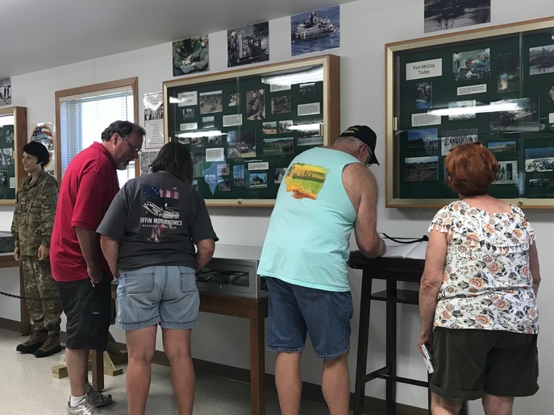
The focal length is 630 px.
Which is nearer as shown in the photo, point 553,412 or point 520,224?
point 520,224

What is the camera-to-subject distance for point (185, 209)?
10.0 feet

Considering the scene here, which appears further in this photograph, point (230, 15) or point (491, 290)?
point (230, 15)

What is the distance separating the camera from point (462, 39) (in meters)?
3.11

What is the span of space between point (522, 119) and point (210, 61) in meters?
2.19

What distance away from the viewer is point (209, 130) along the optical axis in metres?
4.30

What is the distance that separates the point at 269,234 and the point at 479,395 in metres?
1.17

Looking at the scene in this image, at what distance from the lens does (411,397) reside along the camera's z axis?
134 inches

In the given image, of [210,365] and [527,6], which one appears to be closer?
[527,6]

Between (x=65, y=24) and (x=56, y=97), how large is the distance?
1389mm

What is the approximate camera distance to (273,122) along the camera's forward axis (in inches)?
155

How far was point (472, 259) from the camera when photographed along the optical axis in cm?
215

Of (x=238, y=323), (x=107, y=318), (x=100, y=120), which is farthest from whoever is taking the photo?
(x=100, y=120)

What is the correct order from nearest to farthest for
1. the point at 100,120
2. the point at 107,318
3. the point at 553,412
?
the point at 553,412 → the point at 107,318 → the point at 100,120

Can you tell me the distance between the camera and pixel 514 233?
2145mm

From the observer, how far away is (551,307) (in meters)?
2.94

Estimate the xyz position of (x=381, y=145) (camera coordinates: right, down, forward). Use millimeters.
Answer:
(582, -344, 3482)

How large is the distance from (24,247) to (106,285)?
192 cm

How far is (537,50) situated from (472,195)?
3.47 feet

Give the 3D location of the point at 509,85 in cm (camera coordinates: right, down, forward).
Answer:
(111, -58, 299)

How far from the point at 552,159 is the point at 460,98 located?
0.56 metres

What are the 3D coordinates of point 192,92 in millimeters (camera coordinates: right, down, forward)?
(-577, -789, 4365)

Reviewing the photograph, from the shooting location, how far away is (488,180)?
2.24 metres
